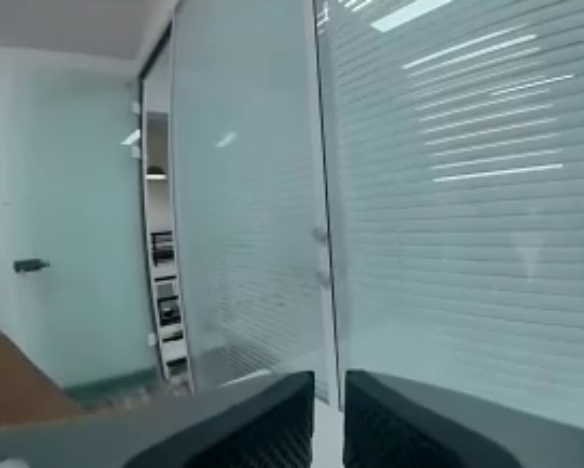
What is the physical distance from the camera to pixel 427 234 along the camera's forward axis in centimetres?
52.6

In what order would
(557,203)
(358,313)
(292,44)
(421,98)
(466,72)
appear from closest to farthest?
(557,203), (466,72), (421,98), (358,313), (292,44)

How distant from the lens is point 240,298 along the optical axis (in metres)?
1.110

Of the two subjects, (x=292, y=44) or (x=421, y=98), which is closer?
(x=421, y=98)

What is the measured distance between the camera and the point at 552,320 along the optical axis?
365 mm

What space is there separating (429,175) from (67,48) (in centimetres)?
295.6

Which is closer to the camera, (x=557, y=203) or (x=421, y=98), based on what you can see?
(x=557, y=203)

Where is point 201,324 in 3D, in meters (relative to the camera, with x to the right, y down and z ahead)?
(-0.420, 0.415, 1.476)

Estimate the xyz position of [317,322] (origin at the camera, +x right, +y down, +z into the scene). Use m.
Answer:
(0.059, 0.213, 0.770)

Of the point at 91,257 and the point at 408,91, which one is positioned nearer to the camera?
the point at 408,91

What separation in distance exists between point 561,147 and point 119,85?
2.924 m

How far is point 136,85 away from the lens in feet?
8.116

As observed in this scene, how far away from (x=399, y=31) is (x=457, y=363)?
24.21 inches

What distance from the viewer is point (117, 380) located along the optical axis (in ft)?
7.654

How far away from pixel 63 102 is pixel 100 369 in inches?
79.04

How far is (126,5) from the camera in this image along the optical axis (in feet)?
7.901

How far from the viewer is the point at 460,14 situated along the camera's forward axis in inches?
16.81

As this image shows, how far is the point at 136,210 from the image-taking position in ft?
8.108

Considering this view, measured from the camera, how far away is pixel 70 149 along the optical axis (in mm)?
2178

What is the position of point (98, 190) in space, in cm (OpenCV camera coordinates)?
(-145.8, -30.8, 229.6)

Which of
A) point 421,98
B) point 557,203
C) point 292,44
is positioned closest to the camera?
point 557,203

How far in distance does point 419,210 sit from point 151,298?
2.446 metres

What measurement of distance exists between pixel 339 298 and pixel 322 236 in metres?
0.145
